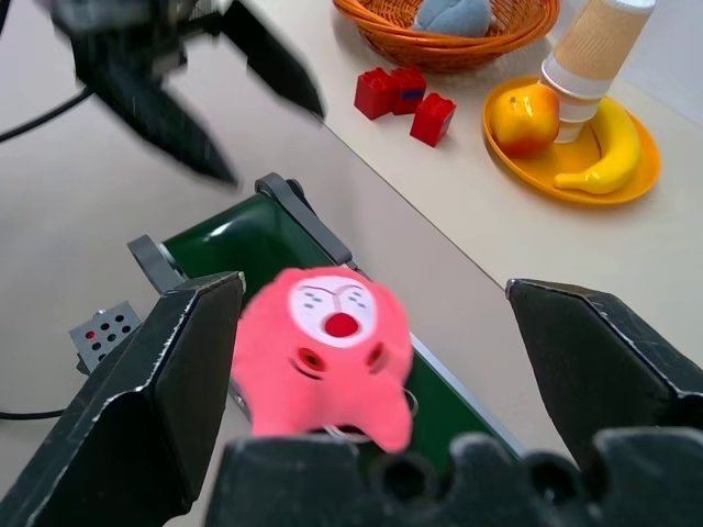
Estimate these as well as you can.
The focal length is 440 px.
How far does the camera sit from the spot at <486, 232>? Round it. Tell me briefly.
It's roughly 0.40 m from the lens.
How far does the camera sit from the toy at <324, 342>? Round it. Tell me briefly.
It's roughly 0.21 m from the lens.
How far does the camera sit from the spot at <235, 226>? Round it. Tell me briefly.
It's roughly 0.29 m from the lens.
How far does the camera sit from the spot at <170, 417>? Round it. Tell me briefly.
It's roughly 0.06 m from the lens.
